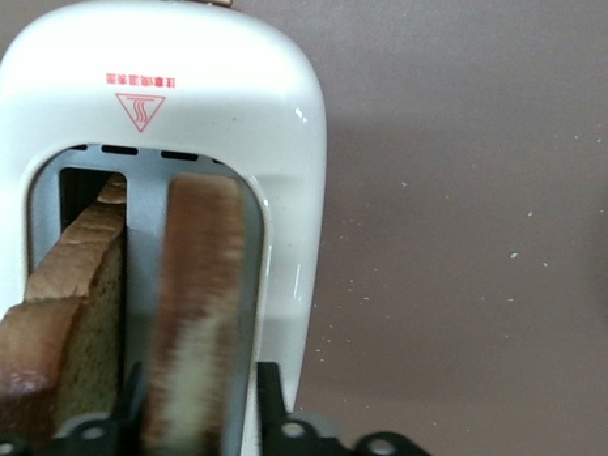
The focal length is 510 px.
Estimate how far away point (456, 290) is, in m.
0.353
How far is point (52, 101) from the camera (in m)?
0.176
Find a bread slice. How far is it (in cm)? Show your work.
Location: (194, 311)
Opposite edges: (150, 337), (233, 346)
Span in the image = √((233 - 150)² + (346 - 337)²) = 83 px
Actual span ≈ 1.9 cm
Depth = focal length · actual span / span in the image = 510 · 1.9 / 83 = 11.7 cm
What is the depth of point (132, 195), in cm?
18.8
